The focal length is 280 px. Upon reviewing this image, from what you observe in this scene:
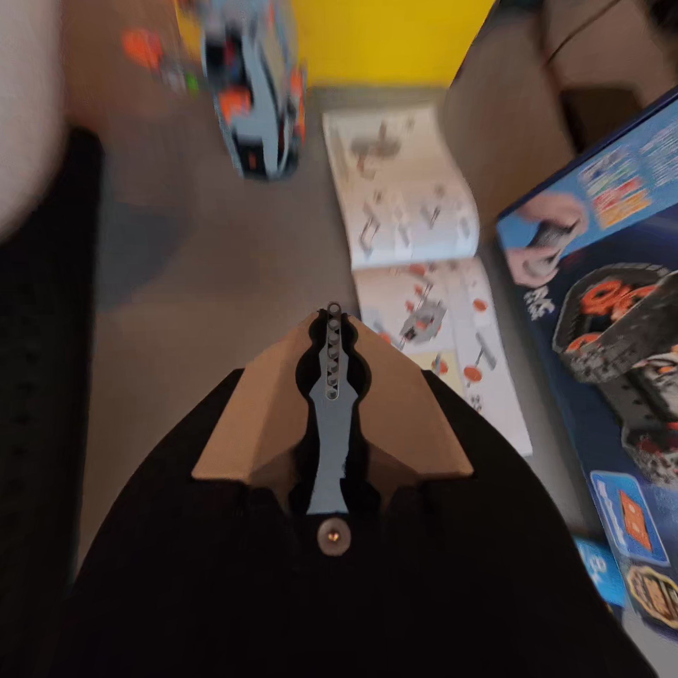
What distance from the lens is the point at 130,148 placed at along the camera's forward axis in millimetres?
283

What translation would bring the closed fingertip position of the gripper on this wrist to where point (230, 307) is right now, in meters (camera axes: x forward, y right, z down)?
(0.101, -0.095, -0.015)

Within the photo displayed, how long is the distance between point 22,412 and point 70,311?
0.259 ft

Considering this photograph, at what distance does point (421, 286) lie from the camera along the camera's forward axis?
262 millimetres

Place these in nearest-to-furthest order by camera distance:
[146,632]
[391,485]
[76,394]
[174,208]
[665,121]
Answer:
[146,632] < [391,485] < [665,121] < [76,394] < [174,208]

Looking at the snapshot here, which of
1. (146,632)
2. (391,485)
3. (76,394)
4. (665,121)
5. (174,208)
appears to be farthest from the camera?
(174,208)

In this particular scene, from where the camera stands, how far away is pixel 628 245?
0.618ft

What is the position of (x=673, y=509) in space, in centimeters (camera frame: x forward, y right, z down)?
(17.6, 20.6, 10.5)

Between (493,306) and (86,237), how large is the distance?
0.372 m

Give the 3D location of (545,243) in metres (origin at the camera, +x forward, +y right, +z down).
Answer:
(0.231, 0.168, -0.078)

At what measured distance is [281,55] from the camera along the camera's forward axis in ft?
0.654

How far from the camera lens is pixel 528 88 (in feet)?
1.120

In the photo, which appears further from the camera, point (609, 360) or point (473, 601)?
point (609, 360)

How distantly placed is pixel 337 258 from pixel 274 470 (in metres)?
0.234

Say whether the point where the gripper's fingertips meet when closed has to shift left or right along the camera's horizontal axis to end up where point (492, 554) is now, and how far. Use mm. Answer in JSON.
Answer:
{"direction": "right", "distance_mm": 27}

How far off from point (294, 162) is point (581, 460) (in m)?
0.367

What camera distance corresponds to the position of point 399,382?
9.0 cm

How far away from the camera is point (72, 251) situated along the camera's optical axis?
0.238 m

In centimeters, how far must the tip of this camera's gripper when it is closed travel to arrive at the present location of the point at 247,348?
12.4

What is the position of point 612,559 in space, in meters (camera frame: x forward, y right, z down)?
(0.217, 0.209, 0.168)

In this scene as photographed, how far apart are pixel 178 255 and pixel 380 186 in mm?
201

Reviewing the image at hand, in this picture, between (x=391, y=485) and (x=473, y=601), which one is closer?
(x=473, y=601)

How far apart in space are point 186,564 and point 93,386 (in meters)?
0.253

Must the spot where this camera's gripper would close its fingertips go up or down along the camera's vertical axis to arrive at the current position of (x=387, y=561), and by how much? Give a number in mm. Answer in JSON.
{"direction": "down", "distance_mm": 50}

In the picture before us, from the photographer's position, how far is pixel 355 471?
228 mm

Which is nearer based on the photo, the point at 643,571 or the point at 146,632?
the point at 146,632

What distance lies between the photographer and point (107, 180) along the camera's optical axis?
0.899ft
